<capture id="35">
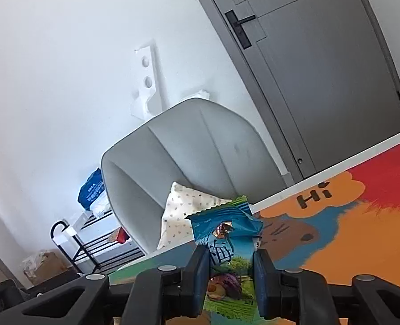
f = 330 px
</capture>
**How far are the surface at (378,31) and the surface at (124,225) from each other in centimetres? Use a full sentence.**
The straight-line distance between the surface at (378,31) and the surface at (124,225) is 166 centimetres.

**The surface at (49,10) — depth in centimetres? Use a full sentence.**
In this image, the depth of the surface at (49,10) is roughly 175 centimetres.

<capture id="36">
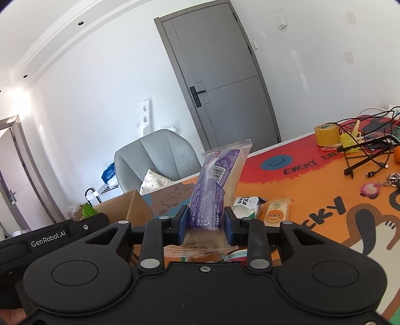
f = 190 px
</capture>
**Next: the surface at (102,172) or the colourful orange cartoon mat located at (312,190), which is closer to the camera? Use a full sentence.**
Of the colourful orange cartoon mat located at (312,190) and the surface at (102,172), the one nearer the lens is the colourful orange cartoon mat located at (312,190).

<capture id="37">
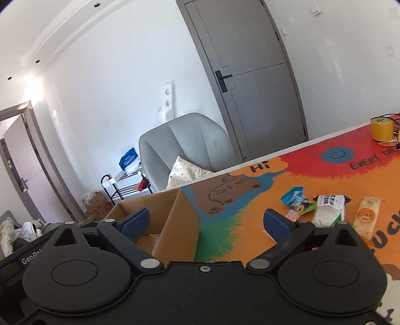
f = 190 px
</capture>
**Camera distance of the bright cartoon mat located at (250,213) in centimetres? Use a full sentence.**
Looking through the camera, the bright cartoon mat located at (250,213) is about 34 centimetres away.

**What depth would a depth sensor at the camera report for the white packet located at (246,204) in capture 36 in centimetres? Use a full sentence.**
Along the camera's viewing axis, the white packet located at (246,204) in capture 36 is 32 centimetres out.

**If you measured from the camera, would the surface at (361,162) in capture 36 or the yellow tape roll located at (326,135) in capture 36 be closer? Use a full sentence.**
When the surface at (361,162) in capture 36 and the yellow tape roll located at (326,135) in capture 36 are compared by distance to the camera, the closer is the surface at (361,162) in capture 36.

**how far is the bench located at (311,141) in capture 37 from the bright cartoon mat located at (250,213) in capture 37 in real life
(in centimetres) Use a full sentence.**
In the real scene, the bright cartoon mat located at (250,213) in capture 37 and the bench located at (311,141) in capture 37 are separated by 33 centimetres, point to point.

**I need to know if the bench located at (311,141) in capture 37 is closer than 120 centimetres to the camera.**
Yes.

